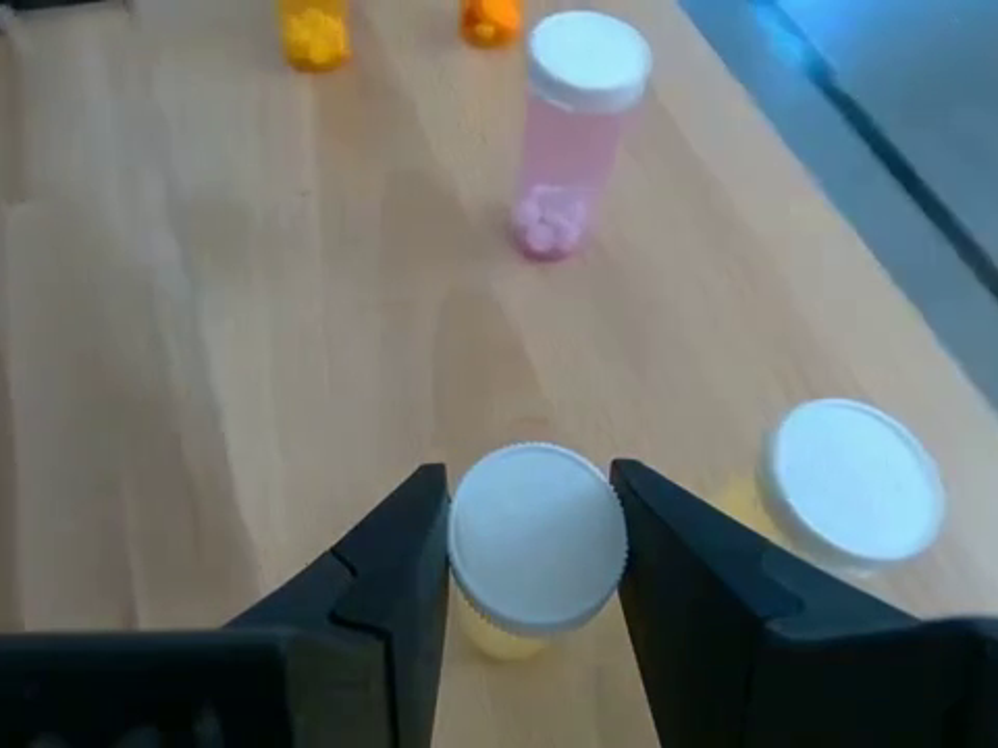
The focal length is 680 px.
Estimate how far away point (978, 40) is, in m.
1.93
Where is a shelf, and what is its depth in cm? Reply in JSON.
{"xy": [167, 312], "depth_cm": 34.7}
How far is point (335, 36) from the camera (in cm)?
22.0
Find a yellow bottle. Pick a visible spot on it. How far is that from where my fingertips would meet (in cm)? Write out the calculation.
Where the fingertips would meet: at (535, 490), depth ≈ 10.9 cm
Yellow bottle: at (533, 559), depth ≈ 8.8 cm
Forward = object depth − fingertip depth = 8.8 − 10.9 = -2.1 cm
Right of the fingertips ≈ -0.2 cm
Down from the fingertips ≈ 0.6 cm
Total distance = √(forward² + right² + down²) = √((-2.1)² + (-0.2)² + 0.6²) = 2.2 cm
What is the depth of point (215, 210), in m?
0.19
